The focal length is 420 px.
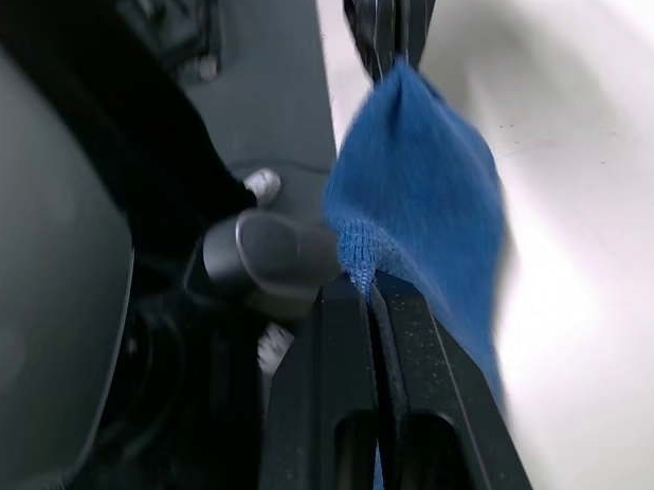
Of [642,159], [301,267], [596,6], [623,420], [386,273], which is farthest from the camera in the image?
[301,267]

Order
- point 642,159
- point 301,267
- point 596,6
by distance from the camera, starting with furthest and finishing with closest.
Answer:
point 301,267 > point 596,6 > point 642,159

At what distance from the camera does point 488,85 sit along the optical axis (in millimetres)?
209

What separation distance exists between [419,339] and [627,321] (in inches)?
4.68

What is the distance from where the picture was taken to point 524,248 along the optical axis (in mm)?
166

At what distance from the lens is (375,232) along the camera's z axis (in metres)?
0.103

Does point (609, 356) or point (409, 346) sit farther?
point (609, 356)

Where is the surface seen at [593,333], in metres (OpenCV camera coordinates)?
(0.094, 0.031, 0.144)

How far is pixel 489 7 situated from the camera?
0.233m

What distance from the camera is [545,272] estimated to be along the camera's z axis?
15.9 cm

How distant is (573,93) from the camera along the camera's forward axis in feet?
0.623

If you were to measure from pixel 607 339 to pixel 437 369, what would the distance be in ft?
0.379

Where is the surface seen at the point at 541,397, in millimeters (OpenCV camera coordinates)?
(74, 52, 142)

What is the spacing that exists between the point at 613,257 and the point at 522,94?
0.091m

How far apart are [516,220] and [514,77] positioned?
8.2cm

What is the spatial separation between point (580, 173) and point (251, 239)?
0.843 feet

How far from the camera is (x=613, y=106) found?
18.0cm

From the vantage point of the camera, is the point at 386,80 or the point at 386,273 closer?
the point at 386,273

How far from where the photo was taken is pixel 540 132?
0.612ft

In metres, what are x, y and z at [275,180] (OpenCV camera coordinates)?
(-0.148, -0.185, 1.189)

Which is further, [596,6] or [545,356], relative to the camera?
[596,6]

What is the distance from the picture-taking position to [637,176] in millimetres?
163
